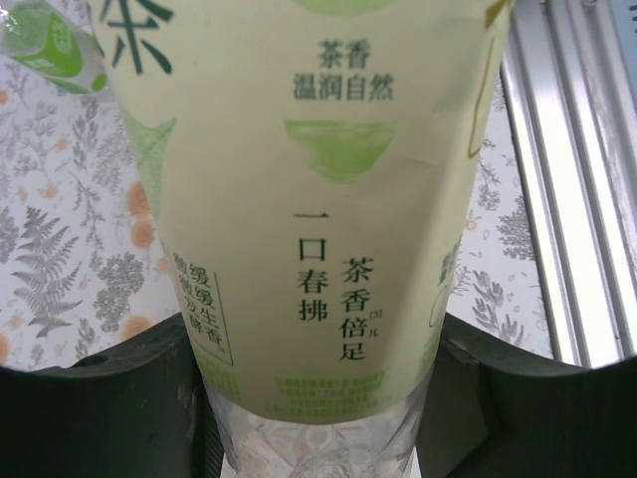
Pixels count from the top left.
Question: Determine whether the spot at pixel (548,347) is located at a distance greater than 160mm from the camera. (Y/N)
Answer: Y

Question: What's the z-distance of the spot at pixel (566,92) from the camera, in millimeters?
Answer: 325mm

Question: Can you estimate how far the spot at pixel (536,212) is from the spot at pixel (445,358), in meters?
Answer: 0.280m

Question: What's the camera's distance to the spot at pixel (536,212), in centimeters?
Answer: 31.8cm

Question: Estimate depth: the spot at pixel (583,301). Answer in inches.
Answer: 11.8in

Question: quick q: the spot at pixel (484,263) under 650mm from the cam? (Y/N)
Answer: Y

